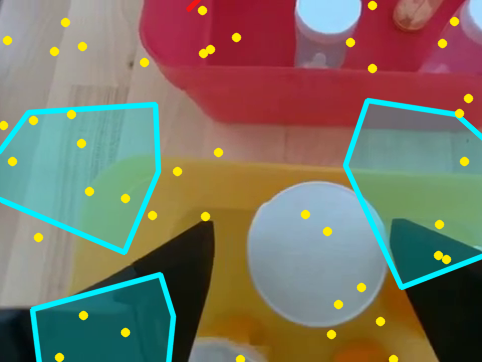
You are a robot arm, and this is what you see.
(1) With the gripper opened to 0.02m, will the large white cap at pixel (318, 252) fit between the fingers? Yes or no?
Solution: No.
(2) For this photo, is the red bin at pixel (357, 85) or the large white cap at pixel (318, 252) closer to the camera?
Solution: The large white cap.
